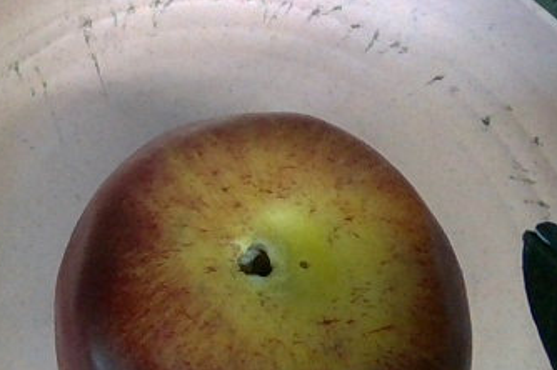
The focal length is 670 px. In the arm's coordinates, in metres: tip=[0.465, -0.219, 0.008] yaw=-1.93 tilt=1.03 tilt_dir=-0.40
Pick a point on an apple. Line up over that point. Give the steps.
Apple: pixel (265, 302)
Going straight down, the gripper lands at: (244, 248)
Offset right in the image ~ 0.003 m
Offset up in the image ~ -0.008 m
Image right, in the arm's axes = (cos(yaw), sin(yaw)) = (cos(-1.93), sin(-1.93)) = (-0.352, -0.936)
Image up, in the arm's axes = (-sin(yaw), cos(yaw)) = (0.936, -0.352)
Move = offset right * image right + offset up * image up = 0.003 * (-0.352, -0.936) + (-0.008) * (0.936, -0.352) = (-0.009, 0.000) m
Goal = tip + move = (0.465, -0.219) + (-0.009, 0.000) = (0.456, -0.219) m
Distance to move = sqrt((-0.009)**2 + 0.000**2) = 0.009 m
Lined up before the move (within 0.02 m)? 0.009 < 0.02, so yes
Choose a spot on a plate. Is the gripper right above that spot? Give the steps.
Plate: pixel (157, 27)
Going straight down, the gripper lands at: (244, 248)
Offset right in the image ~ -0.013 m
Offset up in the image ~ 0.084 m
Image right, in the arm's axes = (cos(yaw), sin(yaw)) = (cos(-1.93), sin(-1.93)) = (-0.352, -0.936)
Image up, in the arm's axes = (-sin(yaw), cos(yaw)) = (0.936, -0.352)
Move = offset right * image right + offset up * image up = -0.013 * (-0.352, -0.936) + 0.084 * (0.936, -0.352) = (0.083, -0.017) m
Goal = tip + move = (0.465, -0.219) + (0.083, -0.017) = (0.548, -0.236) m
Distance to move = sqrt(0.083**2 + (-0.017)**2) = 0.085 m
Lined up (within 0.02 m)? 0.085 >= 0.02, so no
